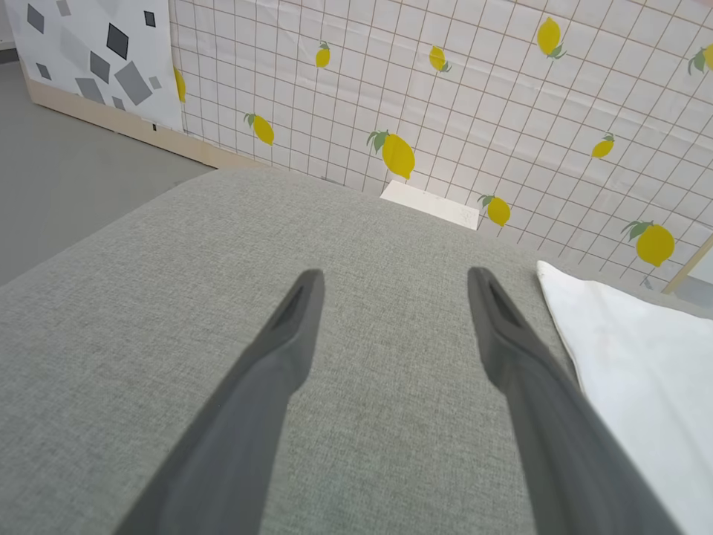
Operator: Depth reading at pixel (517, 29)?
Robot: around 588 millimetres
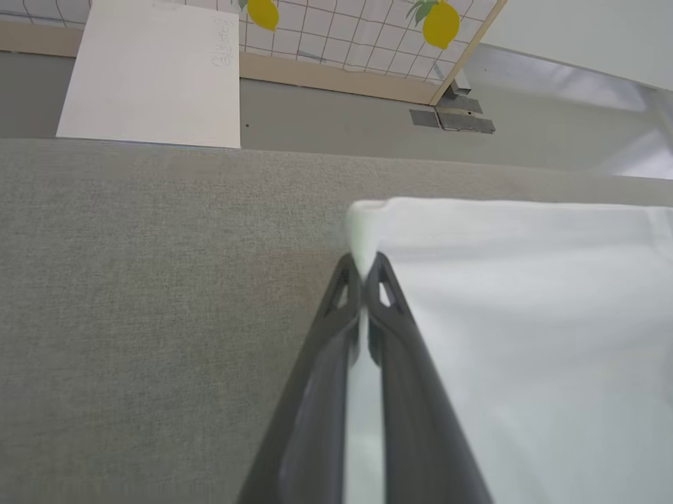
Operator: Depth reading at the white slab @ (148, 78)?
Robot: around 467 millimetres
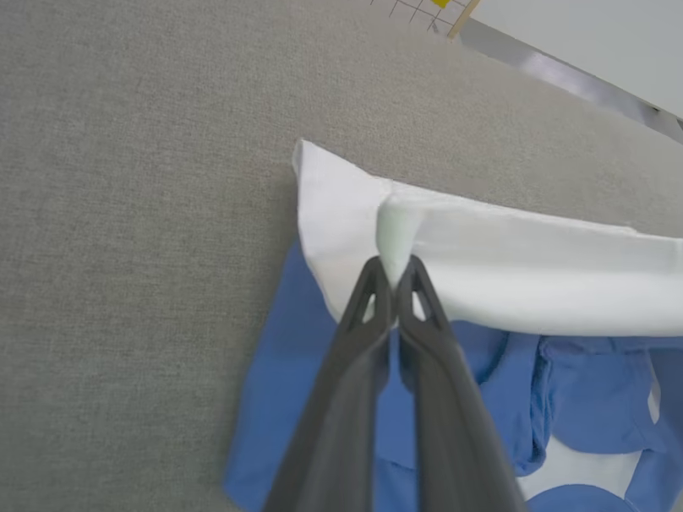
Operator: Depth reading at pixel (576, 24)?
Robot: around 1057 millimetres
